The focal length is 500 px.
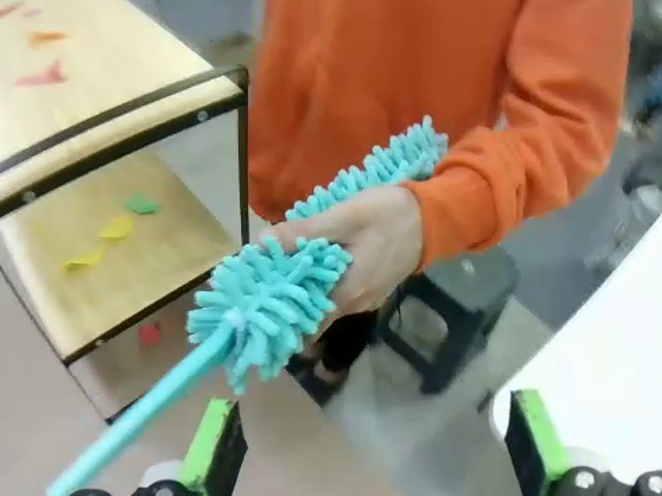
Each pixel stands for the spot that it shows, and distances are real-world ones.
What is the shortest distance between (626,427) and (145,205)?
0.669m

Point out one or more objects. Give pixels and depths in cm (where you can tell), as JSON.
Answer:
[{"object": "bare handle", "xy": [137, 431]}, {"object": "duster", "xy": [264, 305], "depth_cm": 30.3}]

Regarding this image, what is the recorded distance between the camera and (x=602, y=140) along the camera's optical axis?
0.441 meters

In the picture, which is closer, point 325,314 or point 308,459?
point 325,314

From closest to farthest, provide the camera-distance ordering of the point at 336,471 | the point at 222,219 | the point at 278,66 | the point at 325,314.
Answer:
the point at 325,314, the point at 336,471, the point at 278,66, the point at 222,219

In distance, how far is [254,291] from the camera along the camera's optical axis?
0.311 meters

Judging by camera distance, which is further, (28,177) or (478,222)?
(478,222)

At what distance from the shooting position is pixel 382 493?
49.6 cm

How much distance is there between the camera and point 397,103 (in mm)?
552

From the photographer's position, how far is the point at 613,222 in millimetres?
2227

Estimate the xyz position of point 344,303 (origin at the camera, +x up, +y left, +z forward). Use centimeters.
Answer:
(-3.8, -0.9, 34.3)

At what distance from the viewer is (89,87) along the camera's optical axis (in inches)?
13.02

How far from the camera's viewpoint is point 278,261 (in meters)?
0.322

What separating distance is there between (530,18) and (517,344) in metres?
1.439

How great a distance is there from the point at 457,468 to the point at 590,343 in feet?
2.887

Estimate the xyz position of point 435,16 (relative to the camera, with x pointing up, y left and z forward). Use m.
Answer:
(0.237, -0.106, 0.470)

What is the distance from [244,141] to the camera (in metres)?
0.384

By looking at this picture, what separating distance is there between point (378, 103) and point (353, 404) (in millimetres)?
1106
